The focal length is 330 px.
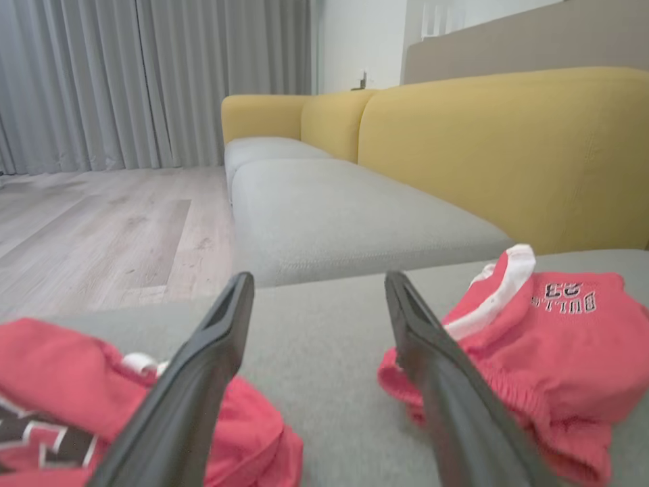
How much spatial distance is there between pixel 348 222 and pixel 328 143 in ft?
4.739

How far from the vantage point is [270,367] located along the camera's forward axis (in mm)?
271

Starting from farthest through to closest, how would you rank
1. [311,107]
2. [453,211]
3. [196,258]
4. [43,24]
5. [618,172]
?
[43,24], [311,107], [196,258], [453,211], [618,172]

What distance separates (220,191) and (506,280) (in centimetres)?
233.3

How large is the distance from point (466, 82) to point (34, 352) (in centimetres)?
111.3

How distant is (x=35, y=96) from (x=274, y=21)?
2.275 m

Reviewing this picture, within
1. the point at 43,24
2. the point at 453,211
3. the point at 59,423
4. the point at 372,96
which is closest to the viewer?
the point at 59,423

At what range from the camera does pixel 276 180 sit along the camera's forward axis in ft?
3.484

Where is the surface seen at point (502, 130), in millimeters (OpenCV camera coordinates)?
(424, -268, 793)

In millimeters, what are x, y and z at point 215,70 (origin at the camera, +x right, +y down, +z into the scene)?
(-1044, -1674, 3209)

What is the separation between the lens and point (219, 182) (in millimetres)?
2703

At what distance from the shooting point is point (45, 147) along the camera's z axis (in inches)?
118.45

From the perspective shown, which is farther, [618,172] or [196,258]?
[196,258]

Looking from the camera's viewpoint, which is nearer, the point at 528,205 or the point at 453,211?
the point at 528,205

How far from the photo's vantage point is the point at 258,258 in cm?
63.9

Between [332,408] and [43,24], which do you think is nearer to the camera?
[332,408]

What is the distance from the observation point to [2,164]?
9.594ft

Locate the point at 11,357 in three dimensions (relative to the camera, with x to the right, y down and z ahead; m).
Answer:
(-0.195, 0.071, 0.191)

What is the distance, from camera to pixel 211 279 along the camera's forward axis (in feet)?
3.958

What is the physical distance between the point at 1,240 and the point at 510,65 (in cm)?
230.2

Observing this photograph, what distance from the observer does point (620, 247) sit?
27.81 inches

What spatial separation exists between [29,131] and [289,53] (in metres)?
2.545

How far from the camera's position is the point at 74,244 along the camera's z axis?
4.878 ft
